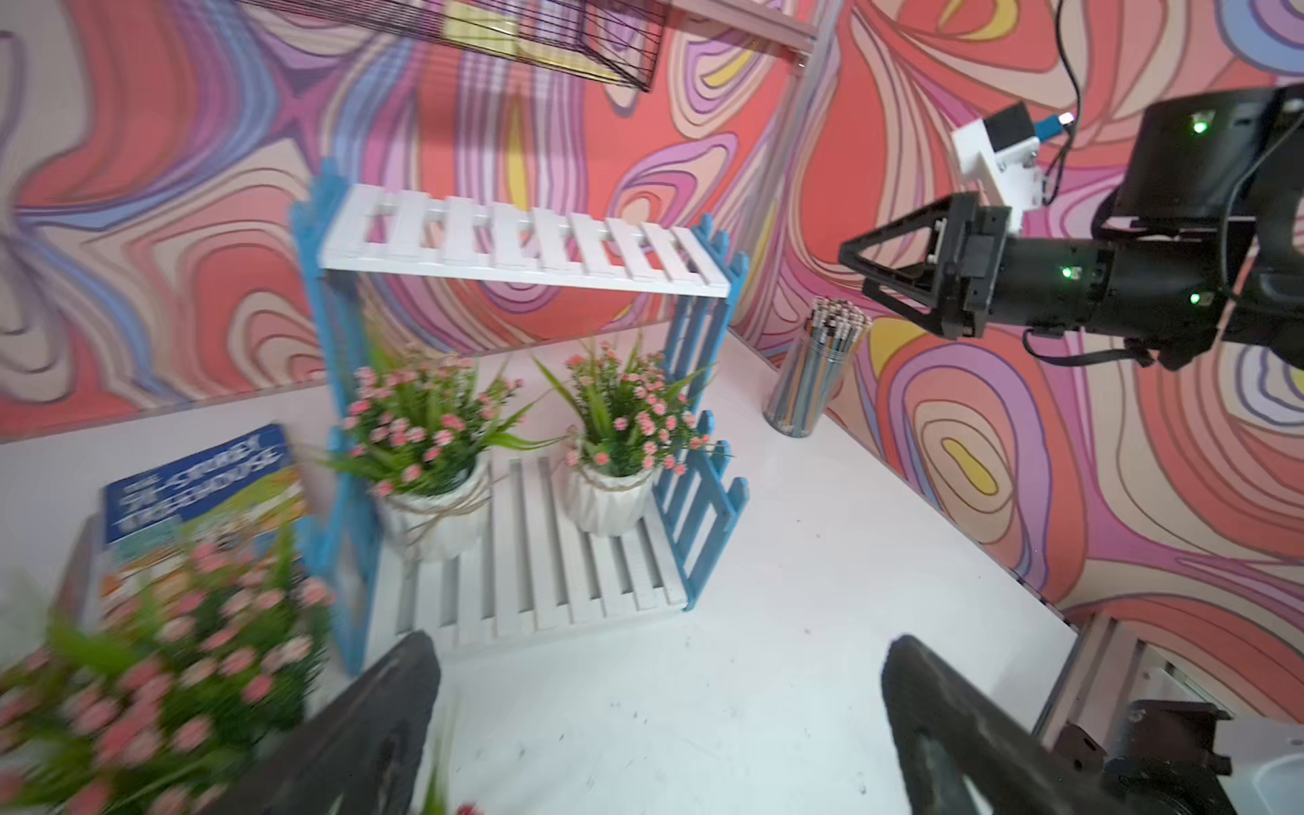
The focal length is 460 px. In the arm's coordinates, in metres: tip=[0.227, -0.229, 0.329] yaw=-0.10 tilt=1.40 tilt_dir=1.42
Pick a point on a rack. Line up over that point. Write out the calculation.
Rack: at (396, 595)
Going straight down, the gripper lands: below the image
Error right in the image ≈ -0.148 m
Error up in the image ≈ 0.173 m
Image right, in the arm's axes = (cos(yaw), sin(yaw)) = (cos(-0.10), sin(-0.10)) = (0.995, -0.100)
Image up, in the arm's axes = (-sin(yaw), cos(yaw)) = (0.100, 0.995)
Move = error right × image right + error up × image up = -0.148 × (0.995, -0.100) + 0.173 × (0.100, 0.995) = (-0.130, 0.187) m
Goal = tip + move = (0.227, -0.229) + (-0.130, 0.187) = (0.097, -0.042) m
Length of the move = √((-0.130)² + 0.187²) = 0.228 m
Lined up before moving (within 0.02 m)? 0.228 ≥ 0.02, so no
